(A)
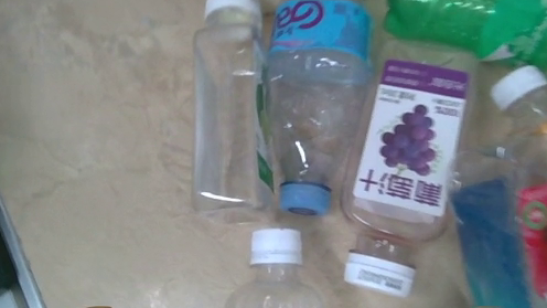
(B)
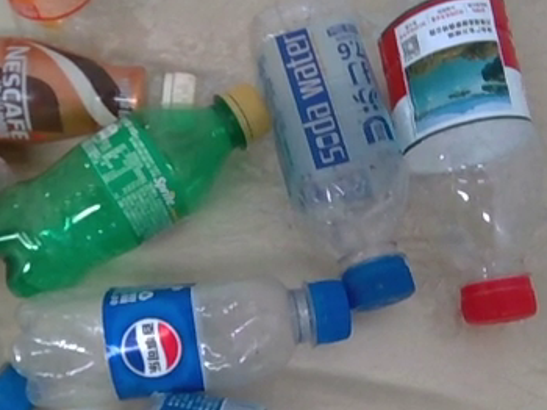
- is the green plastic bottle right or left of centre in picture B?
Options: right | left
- left
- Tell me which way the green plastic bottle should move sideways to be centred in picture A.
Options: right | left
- left
